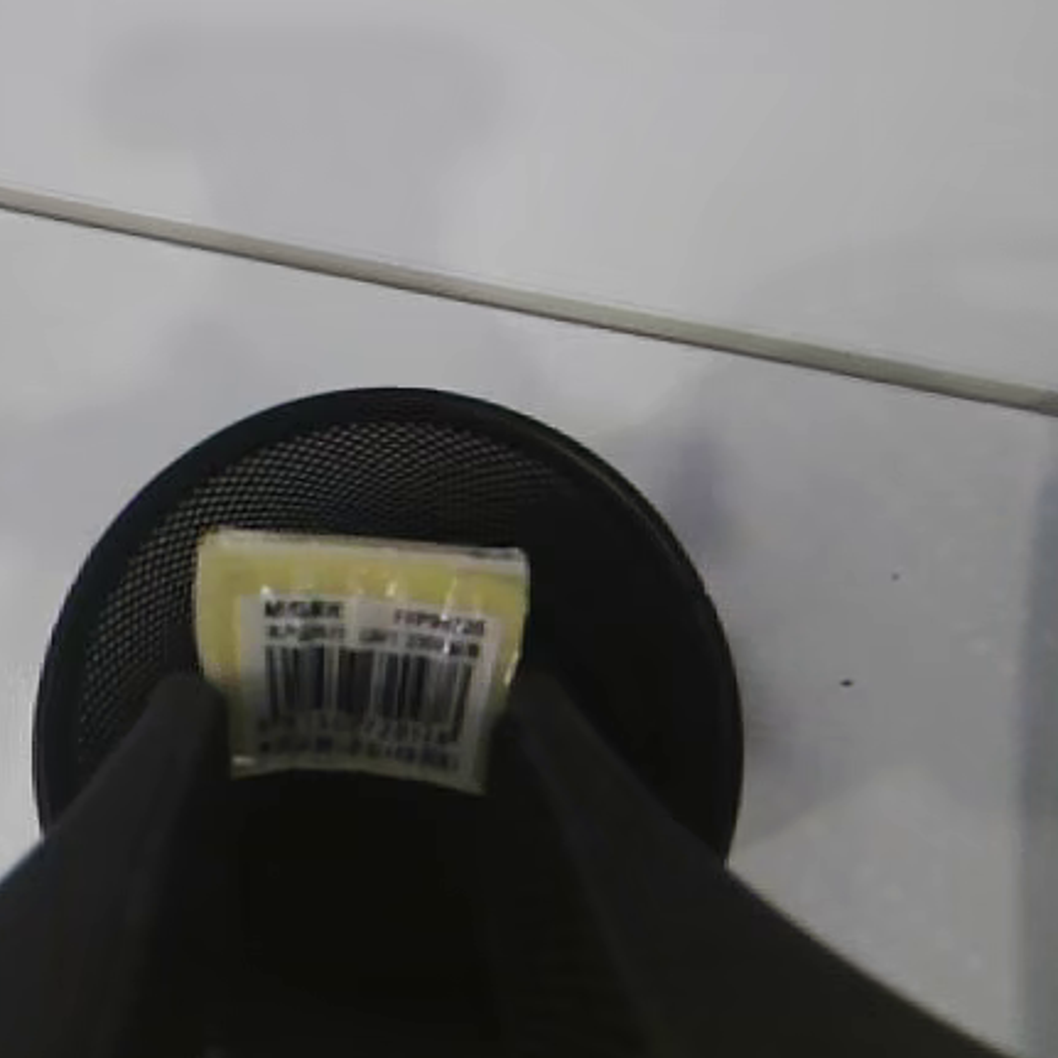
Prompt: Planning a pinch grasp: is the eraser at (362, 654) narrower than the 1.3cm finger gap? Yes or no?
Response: No

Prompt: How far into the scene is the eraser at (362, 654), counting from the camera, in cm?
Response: Its depth is about 11.0cm.

